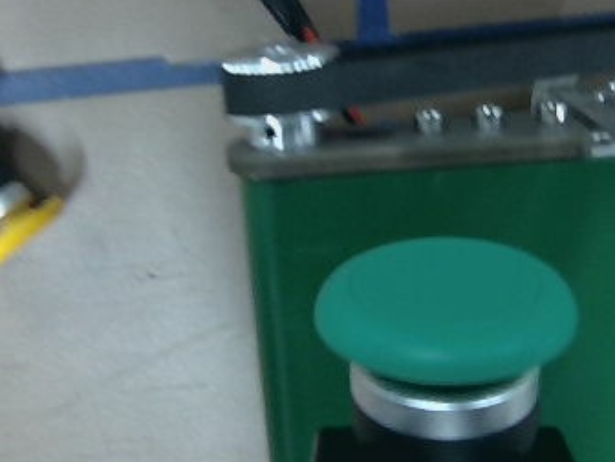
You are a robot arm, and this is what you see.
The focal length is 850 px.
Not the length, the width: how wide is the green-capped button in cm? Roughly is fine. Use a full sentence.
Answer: For the green-capped button, the width is 4 cm.
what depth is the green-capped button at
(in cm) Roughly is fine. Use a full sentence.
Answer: The camera sees the green-capped button at a depth of 14 cm.
